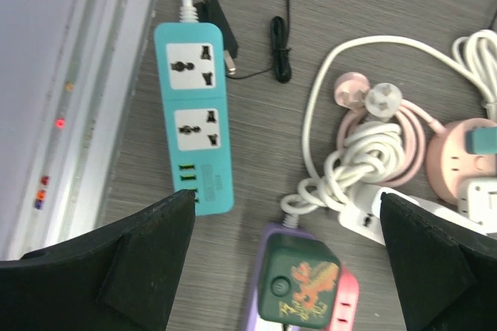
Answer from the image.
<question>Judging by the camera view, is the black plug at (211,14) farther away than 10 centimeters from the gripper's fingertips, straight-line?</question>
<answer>yes</answer>
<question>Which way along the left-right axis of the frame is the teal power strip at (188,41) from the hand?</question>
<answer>left</answer>
